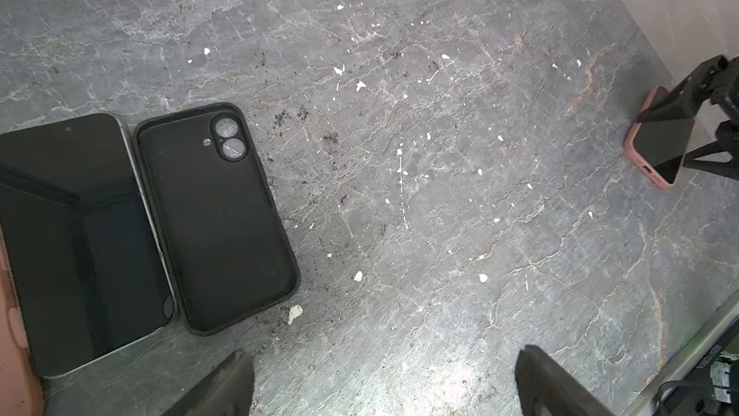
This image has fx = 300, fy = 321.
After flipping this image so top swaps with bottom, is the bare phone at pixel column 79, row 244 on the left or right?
Left
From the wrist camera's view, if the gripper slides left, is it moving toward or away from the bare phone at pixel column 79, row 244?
Toward
